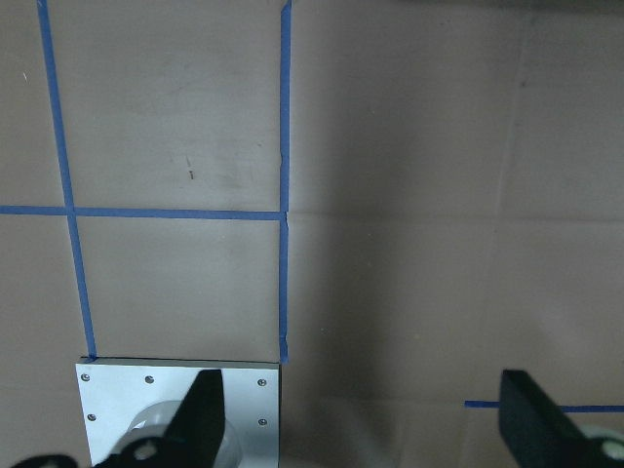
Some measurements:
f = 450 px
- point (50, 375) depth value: 57 cm
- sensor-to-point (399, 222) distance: 51 cm
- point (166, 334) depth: 55 cm
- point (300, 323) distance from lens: 55 cm
